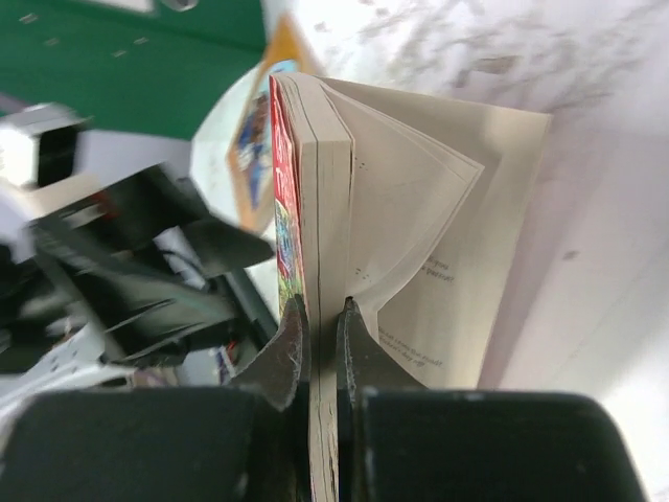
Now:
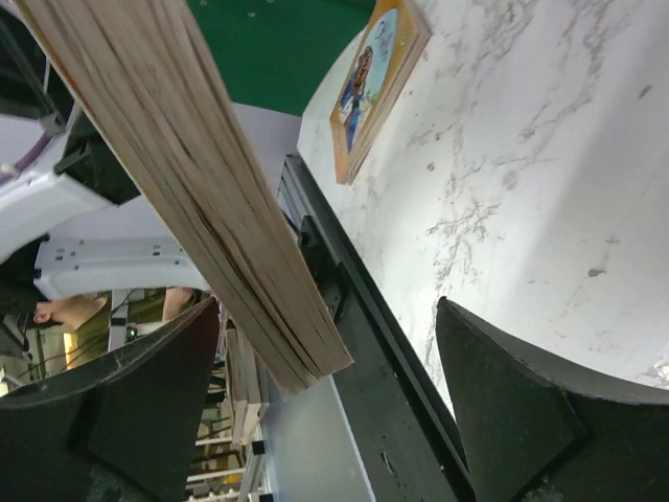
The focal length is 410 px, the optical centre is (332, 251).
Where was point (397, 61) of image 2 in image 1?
hidden
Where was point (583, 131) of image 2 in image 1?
[508, 277]
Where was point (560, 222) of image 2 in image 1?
[489, 360]
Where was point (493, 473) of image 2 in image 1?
on the gripper
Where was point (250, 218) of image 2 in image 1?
moved
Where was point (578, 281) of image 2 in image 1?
hidden
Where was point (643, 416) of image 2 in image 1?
on the gripper
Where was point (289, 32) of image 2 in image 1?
[168, 69]
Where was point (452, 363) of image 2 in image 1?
on the gripper
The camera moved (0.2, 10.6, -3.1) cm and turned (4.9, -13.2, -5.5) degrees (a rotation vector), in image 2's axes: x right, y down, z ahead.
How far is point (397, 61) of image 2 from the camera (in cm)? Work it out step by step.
In image 1: hidden, so can't triangulate
Depth ~ 38.5 cm
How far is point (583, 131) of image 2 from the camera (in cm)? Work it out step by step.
In image 1: (508, 277)
Lens distortion: small
Without the rotation = (508, 277) rotated by (-4.9, 13.2, 5.5) degrees = (632, 343)
Shift in y = 343 - 131 = 212 px
Pixels from centre = 343 - 251 = 92 px
Depth = (focal length * move down - pixels from centre * move ahead) / shift = (410 * 10.6 - 92 * (-3.1)) / 212 = (4346 - (-285.2)) / 212 = 4631.2 / 212 = 21.8 cm
